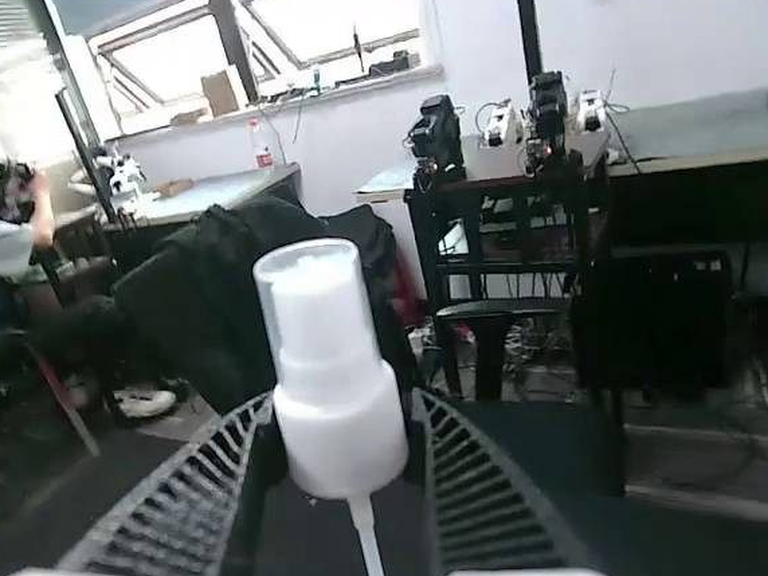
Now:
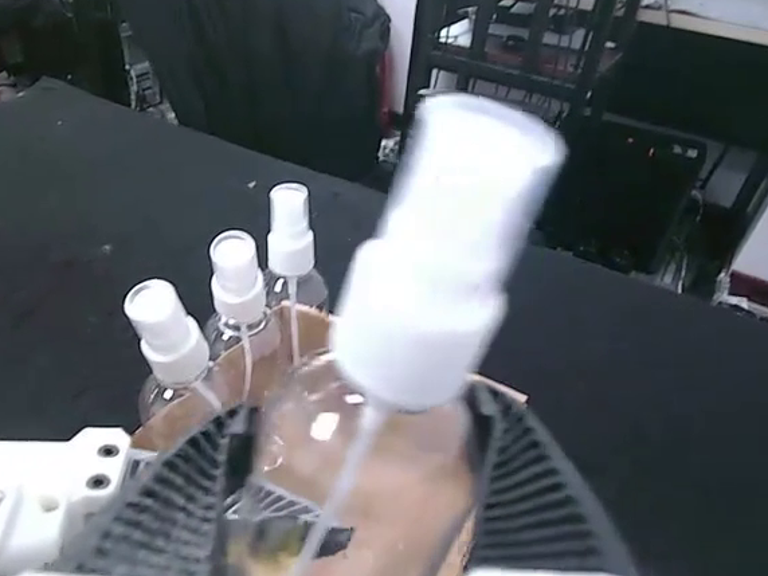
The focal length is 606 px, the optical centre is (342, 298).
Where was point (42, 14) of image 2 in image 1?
[97, 321]
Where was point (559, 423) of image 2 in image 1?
out of view
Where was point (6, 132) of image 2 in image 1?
[101, 507]
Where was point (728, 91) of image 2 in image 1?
[722, 205]
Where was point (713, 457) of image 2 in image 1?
out of view
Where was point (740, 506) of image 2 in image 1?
out of view
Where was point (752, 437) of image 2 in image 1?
out of view
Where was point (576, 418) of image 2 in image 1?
out of view
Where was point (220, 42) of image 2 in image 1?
[257, 339]
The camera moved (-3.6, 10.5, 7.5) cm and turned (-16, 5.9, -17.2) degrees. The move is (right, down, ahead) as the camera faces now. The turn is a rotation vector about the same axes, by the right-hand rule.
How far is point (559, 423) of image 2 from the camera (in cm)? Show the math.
In image 1: out of view, so can't triangulate
Depth ≈ 35.6 cm
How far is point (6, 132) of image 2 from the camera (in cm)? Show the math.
In image 1: (101, 507)
Lens distortion: small
With the camera's turn undone = (101, 507) rotated by (16, -5.9, 17.2) degrees = (10, 249)
Shift in y = 249 − 132 = 117 px
Pixels from centre = 249 − 298 = -49 px
Depth = (focal length × move down − pixels from centre × move ahead) / shift = (606 × 10.5 − (-49) × 7.5) / 117 = (6363 − (-367.5)) / 117 = 6730.5 / 117 = 57.5 cm
